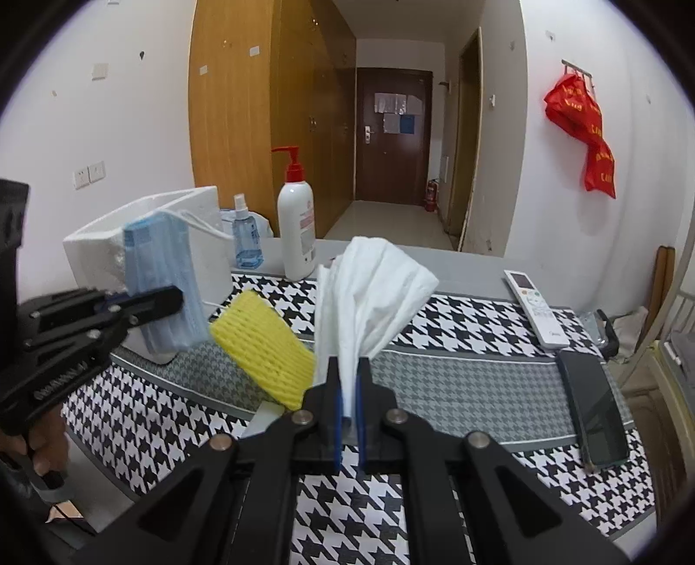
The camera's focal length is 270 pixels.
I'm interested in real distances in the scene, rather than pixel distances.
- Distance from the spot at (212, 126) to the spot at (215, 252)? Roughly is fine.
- About 1418 mm
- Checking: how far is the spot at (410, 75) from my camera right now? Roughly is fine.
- About 2602 mm
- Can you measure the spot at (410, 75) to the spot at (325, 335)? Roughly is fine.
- About 3970 mm
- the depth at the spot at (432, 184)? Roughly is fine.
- About 3291 mm
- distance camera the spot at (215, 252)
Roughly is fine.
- About 318 mm
